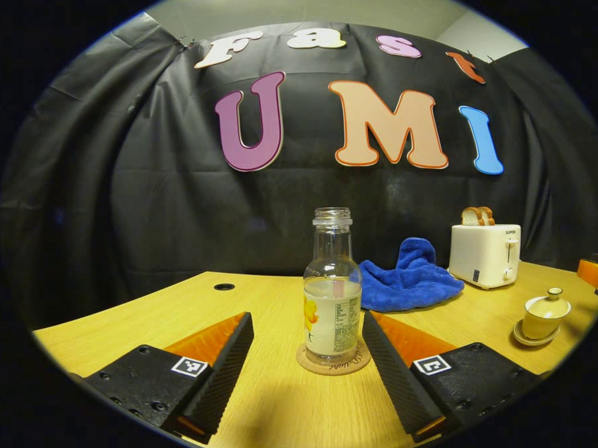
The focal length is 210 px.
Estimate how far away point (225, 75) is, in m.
0.522
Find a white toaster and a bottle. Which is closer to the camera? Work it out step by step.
White toaster: pixel (484, 245), depth ≈ 33.2 cm
Bottle: pixel (332, 272), depth ≈ 17.8 cm
Depths: 17.8 < 33.2
Answer: bottle
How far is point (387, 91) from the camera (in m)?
0.479
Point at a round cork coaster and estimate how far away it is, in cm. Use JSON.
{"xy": [355, 364], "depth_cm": 17.1}
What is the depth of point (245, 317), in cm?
13.2
